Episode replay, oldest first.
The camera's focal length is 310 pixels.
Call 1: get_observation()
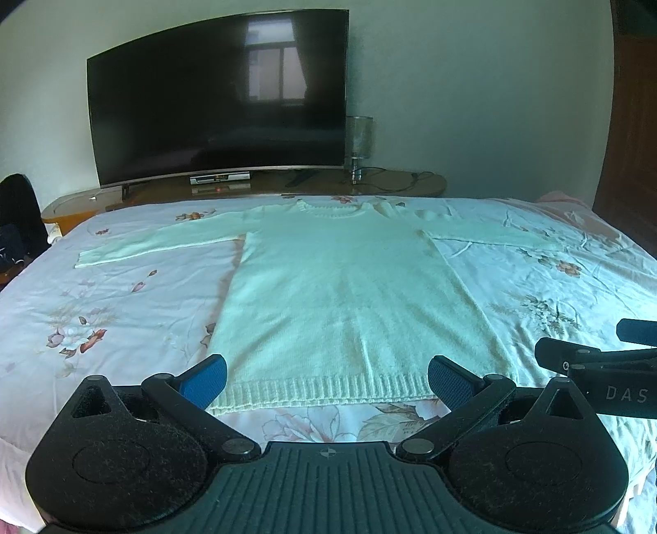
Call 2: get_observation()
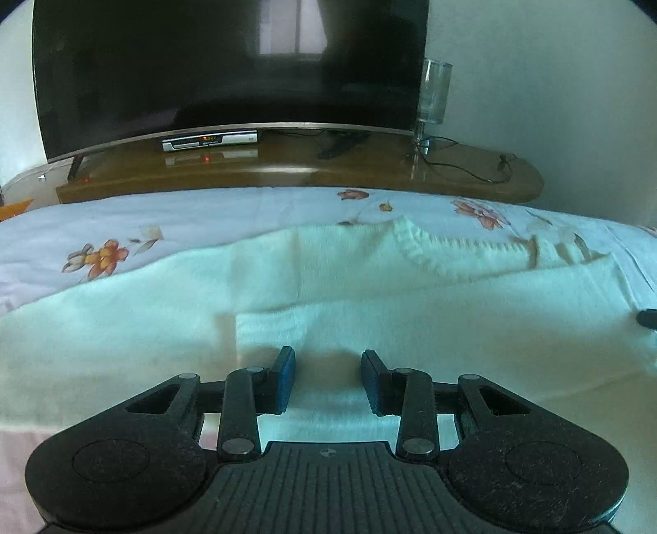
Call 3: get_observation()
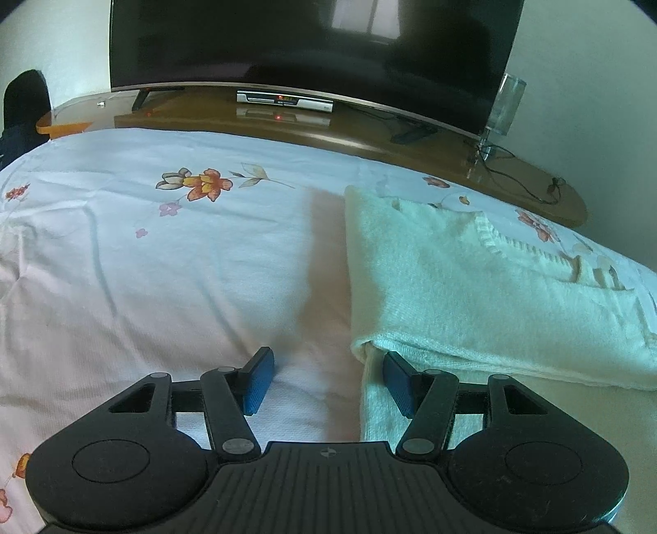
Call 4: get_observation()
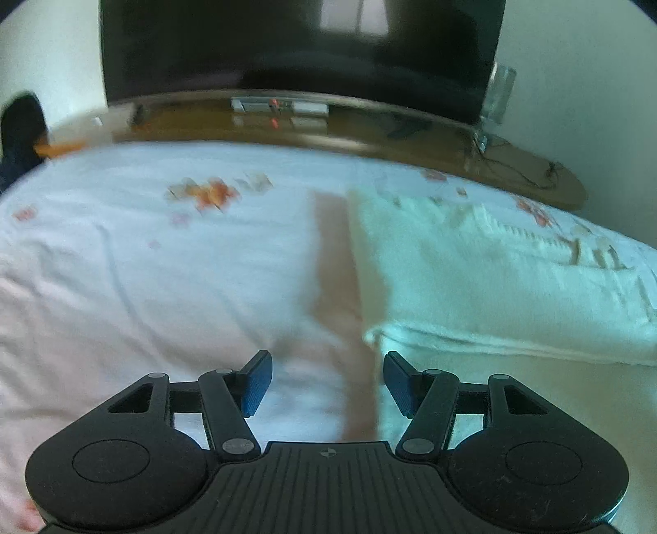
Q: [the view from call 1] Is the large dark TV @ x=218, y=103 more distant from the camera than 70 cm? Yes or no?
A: Yes
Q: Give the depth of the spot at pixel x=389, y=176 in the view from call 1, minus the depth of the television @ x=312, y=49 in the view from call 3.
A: 71.3 cm
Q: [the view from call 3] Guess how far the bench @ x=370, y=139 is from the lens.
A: 66.5 cm
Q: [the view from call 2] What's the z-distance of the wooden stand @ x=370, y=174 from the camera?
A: 62.6 cm
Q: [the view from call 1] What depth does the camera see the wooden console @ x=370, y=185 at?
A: 120.4 cm
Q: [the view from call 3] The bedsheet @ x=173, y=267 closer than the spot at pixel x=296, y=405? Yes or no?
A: No
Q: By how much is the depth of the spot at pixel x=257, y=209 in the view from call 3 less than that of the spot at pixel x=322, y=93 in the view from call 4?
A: 45.6 cm
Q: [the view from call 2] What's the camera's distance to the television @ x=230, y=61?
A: 56.3 cm
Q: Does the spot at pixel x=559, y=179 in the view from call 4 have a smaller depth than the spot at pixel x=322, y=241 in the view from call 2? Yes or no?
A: No
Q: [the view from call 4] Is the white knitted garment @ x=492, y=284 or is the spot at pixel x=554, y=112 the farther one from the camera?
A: The spot at pixel x=554, y=112
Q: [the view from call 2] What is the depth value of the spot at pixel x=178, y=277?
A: 20.0 cm
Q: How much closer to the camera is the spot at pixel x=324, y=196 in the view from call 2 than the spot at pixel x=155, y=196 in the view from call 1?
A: 87.0 cm
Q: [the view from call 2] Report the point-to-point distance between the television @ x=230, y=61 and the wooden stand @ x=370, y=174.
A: 44.0 cm
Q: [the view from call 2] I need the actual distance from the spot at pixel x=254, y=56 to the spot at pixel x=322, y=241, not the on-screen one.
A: 61.8 cm
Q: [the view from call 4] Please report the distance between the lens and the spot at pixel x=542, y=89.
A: 68.7 cm
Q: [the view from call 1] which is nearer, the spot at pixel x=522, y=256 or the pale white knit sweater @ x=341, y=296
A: The pale white knit sweater @ x=341, y=296
